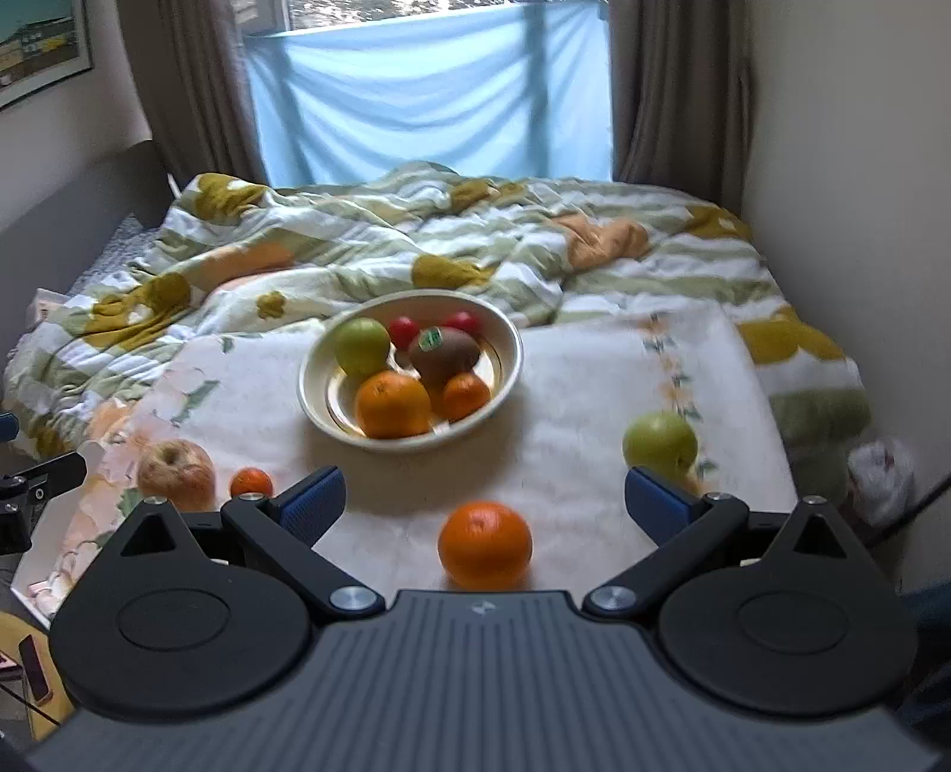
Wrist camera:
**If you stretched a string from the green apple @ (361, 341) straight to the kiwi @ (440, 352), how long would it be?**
About 2.9 in.

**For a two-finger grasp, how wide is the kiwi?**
About 2.1 in.

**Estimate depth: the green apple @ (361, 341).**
About 14.8 in.

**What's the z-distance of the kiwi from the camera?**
About 14.2 in.

